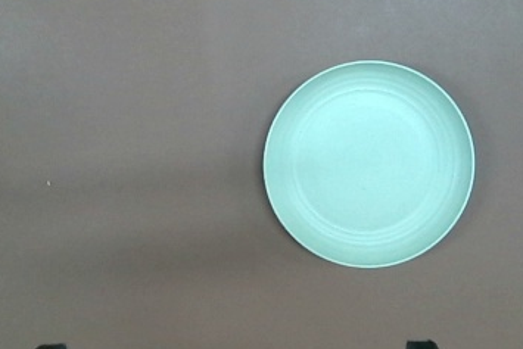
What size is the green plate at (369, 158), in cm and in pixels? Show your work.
Physical size ~ 22.6 cm
Edges: (264, 164), (473, 164)
Size in the image = 473 - 264 = 209 px
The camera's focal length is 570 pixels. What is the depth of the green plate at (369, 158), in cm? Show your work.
Depth = focal length * physical size / size in the image = 570 * 22.6 / 209 = 61.6 cm
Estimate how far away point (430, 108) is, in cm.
61.7
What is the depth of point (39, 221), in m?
0.680
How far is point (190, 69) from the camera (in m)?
0.643
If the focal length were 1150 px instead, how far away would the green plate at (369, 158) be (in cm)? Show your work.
Depth = focal length * physical size / size in the image = 1150 * 22.6 / 209 = 124.4 cm
